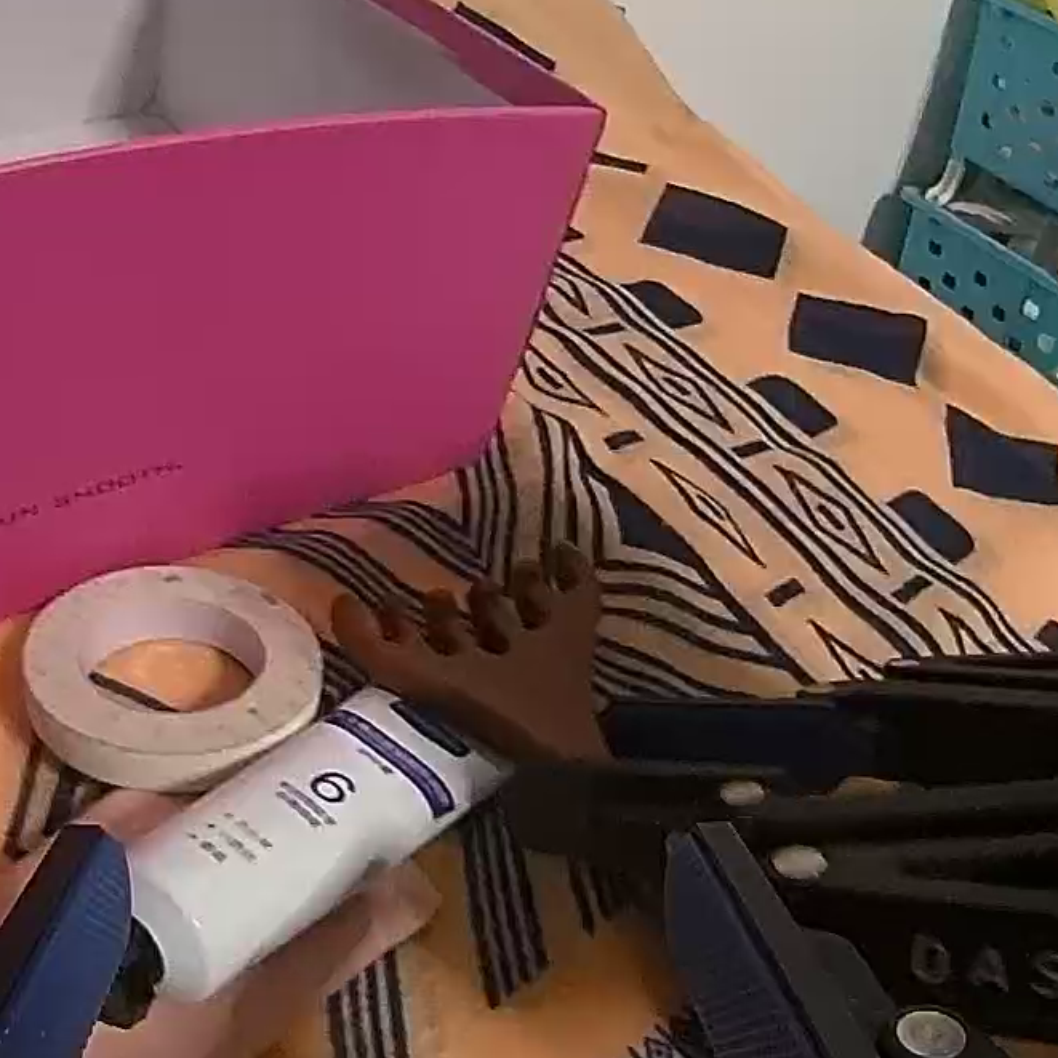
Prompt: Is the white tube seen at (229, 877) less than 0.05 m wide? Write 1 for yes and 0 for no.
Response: 1

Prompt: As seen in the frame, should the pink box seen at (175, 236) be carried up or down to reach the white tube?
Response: down

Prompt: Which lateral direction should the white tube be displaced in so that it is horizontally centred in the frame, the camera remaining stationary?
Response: right

